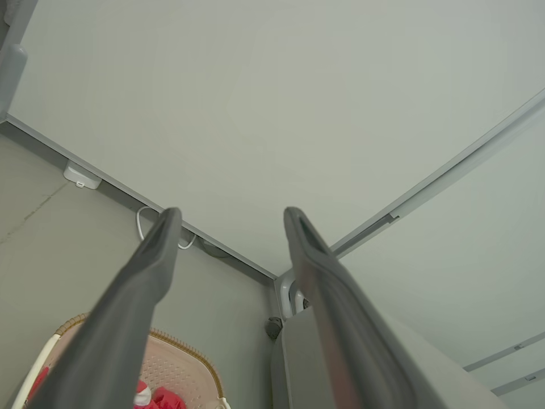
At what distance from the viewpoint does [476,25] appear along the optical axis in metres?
0.601

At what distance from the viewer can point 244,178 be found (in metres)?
0.757

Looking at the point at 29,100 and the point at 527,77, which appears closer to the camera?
the point at 29,100

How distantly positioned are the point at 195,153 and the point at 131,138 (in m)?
0.161

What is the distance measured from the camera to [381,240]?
0.945m

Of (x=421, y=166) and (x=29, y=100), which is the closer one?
(x=29, y=100)

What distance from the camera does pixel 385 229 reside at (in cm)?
91.9

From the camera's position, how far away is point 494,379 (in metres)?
1.340

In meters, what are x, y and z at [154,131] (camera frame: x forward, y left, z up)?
(0.652, 0.290, 0.181)

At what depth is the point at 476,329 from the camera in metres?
1.266

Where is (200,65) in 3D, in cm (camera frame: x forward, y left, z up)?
(58.0, 15.5, 30.5)

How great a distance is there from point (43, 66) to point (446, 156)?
3.344 feet

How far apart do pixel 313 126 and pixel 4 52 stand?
0.712 metres

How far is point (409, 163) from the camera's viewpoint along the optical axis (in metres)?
0.788

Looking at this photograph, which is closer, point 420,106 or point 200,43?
point 200,43

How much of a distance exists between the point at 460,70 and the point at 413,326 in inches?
39.66

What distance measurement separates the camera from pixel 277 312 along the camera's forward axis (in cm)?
99.1

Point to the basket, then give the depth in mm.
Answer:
(185,363), 474 mm
